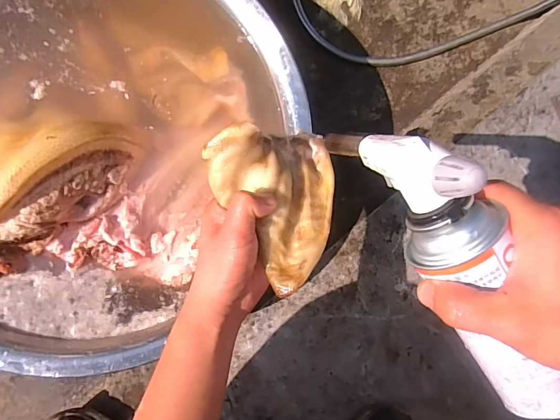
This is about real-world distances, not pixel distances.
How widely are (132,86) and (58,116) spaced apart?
0.313 feet

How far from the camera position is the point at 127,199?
0.48 metres

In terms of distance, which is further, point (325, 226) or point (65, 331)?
point (65, 331)

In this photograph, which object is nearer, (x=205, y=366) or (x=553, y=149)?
(x=205, y=366)

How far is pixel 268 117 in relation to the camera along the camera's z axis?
1.785ft

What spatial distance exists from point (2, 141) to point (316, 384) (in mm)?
507

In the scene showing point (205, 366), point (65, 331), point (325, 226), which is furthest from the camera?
point (65, 331)

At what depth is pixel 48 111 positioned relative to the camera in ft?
1.56

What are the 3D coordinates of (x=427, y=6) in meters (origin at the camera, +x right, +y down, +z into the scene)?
(0.254, -0.351, 0.696)

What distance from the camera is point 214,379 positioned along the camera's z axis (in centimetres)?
32.2

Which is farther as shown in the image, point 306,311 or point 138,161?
point 306,311

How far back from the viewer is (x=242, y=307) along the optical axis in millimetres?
345

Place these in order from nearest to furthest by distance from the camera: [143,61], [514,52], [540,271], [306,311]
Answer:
[540,271], [143,61], [306,311], [514,52]

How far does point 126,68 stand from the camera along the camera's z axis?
51.6cm

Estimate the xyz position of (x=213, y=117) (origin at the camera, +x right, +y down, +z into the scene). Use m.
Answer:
(-0.086, -0.119, 0.525)

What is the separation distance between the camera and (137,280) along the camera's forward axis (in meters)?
0.48

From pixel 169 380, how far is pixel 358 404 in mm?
385

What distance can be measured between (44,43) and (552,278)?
1.763 feet

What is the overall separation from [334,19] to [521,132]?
0.36 m

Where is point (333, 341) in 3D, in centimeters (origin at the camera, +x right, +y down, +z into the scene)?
(7.9, 19.5, 59.3)

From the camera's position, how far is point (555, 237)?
0.22 metres

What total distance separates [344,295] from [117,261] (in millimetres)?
318

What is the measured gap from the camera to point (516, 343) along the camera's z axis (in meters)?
0.22
